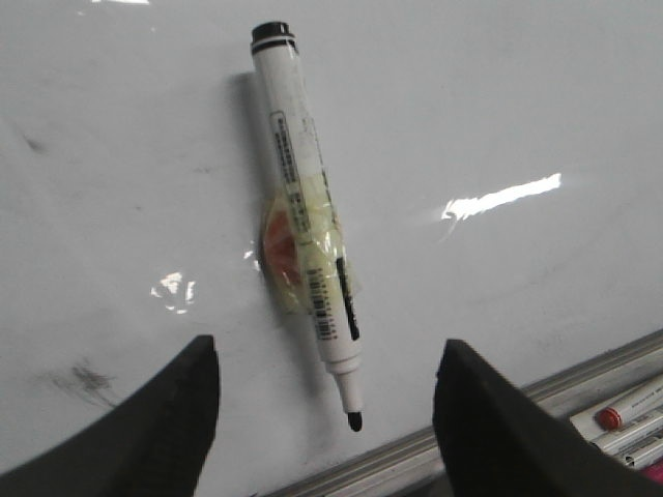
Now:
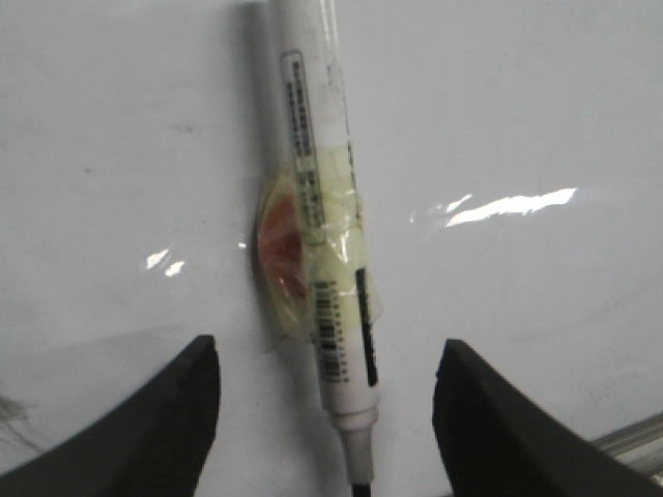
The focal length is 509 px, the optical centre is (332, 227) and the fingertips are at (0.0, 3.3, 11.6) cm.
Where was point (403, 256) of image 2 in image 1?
[376, 249]
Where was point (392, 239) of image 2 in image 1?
[366, 237]
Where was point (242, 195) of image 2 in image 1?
[249, 213]
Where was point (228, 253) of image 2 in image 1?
[242, 257]
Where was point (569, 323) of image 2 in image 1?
[515, 288]
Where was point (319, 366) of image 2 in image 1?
[315, 330]
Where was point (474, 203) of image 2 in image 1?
[428, 203]
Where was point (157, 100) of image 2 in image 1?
[183, 152]
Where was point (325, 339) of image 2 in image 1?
[318, 310]
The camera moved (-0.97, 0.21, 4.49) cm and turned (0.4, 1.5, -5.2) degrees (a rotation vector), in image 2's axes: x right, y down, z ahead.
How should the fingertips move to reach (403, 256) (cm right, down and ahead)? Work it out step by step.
In image 1: (376, 249)
Lens distortion: small
Without the rotation = (376, 249) rotated by (-0.4, -1.5, 5.2) degrees = (360, 256)
Parallax in x = 360 - 403 = -43 px
Pixels from centre = 360 - 332 = 28 px
Depth = (focal length × move right - pixels from centre × move ahead) / parallax = (509 × (-0.97) - 28 × 4.49) / (-43) = (-493.73 - 125.72) / (-43) = -619.45 / (-43) = 14.4 cm
Right of the camera = (x - centre x) × depth / focal length = (403 - 332) × 14.4 / 509 = 2.0 cm
Down from the camera = (y - centre y) × depth / focal length = (256 - 227) × 14.4 / 509 = 0.8 cm
Offset = (right, down, depth) - fingertips = (2.0, 0.8, 14.4) - (0.0, 3.3, 11.6) = (2.0, -2.5, 2.8) cm
Is that point where the fingertips would close? no
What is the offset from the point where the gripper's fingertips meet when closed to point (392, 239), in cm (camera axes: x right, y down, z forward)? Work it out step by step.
In image 1: (366, 237)
Lens distortion: small
Without the rotation = (366, 237) rotated by (-0.4, -1.5, 5.2) degrees = (351, 243)
Parallax in x = 351 - 392 = -41 px
Pixels from centre = 351 - 332 = 19 px
Depth = (focal length × move right - pixels from centre × move ahead) / parallax = (509 × (-0.97) - 19 × 4.49) / (-41) = (-493.73 - 85.31) / (-41) = -579.04 / (-41) = 14.1 cm
Right of the camera = (x - centre x) × depth / focal length = (392 - 332) × 14.1 / 509 = 1.7 cm
Down from the camera = (y - centre y) × depth / focal length = (239 - 227) × 14.1 / 509 = 0.3 cm
Offset = (right, down, depth) - fingertips = (1.7, 0.3, 14.1) - (0.0, 3.3, 11.6) = (1.7, -3.0, 2.5) cm
Is that point where the fingertips would close? no
